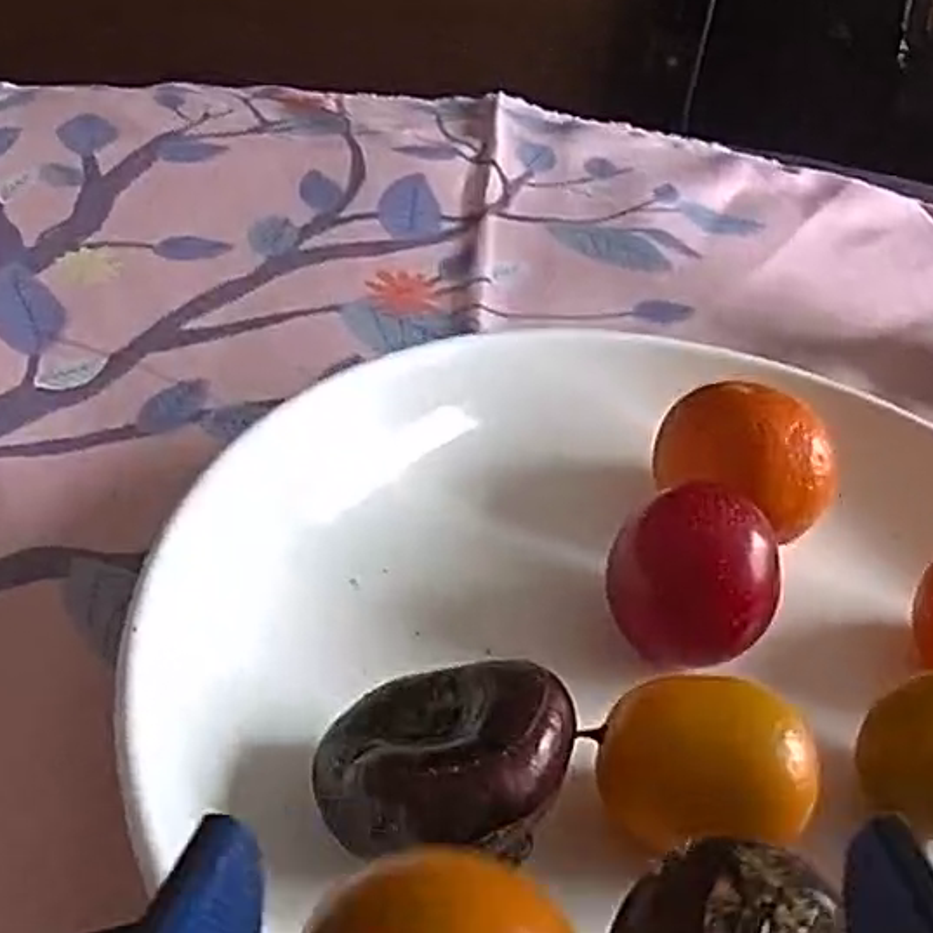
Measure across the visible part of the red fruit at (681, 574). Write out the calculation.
True size ≈ 3.7 cm
Edge pixels: (607, 574), (779, 574)
Apparent size = 779 − 607 = 172 px
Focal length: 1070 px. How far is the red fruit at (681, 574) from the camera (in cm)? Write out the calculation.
Depth = focal length × true size ÷ apparent size = 1070 × 3.7 ÷ 172 = 23.0 cm
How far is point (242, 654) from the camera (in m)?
0.197
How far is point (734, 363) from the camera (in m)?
0.298
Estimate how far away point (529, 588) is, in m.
0.248
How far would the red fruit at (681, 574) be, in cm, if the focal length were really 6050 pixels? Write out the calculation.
Depth = focal length × true size ÷ apparent size = 6050 × 3.7 ÷ 172 = 130.1 cm
